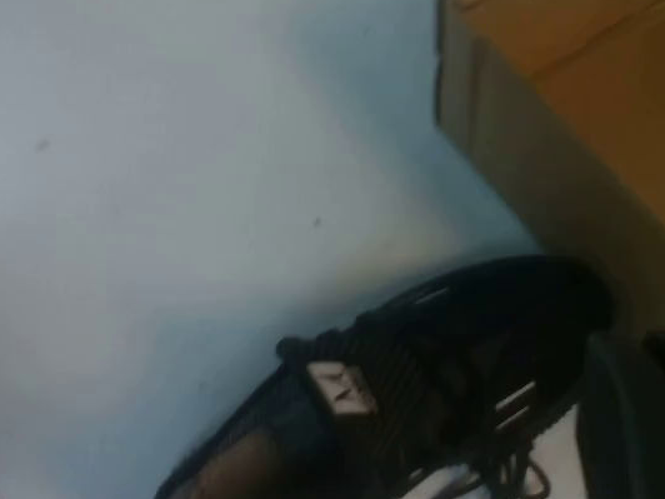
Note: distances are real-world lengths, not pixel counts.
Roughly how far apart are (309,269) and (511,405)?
155mm

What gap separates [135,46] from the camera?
1.793 feet

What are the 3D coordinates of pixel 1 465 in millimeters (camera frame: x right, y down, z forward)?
(-187, 123, 435)

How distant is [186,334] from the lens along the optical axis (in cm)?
45.4

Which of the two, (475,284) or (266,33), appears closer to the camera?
(475,284)

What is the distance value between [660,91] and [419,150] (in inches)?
5.95

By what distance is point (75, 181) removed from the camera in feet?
1.653

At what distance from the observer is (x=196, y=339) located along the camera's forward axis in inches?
17.79

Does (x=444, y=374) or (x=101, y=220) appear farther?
(x=101, y=220)

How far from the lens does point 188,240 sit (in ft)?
1.572

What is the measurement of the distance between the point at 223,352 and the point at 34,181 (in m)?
0.182

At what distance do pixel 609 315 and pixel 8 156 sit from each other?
0.397 m

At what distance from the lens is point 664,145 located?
449 millimetres

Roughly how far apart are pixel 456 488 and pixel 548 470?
0.048 meters

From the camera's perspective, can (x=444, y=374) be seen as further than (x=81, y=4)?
No

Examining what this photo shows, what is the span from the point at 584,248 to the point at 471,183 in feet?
0.361

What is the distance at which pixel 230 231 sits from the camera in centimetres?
47.8

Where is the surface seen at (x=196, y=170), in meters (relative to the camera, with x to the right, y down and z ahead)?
(-0.090, -0.052, 0.501)

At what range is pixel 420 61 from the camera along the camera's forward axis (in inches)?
20.12

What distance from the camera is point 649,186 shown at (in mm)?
440

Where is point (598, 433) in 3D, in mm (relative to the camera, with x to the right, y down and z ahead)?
(34, 23, 95)
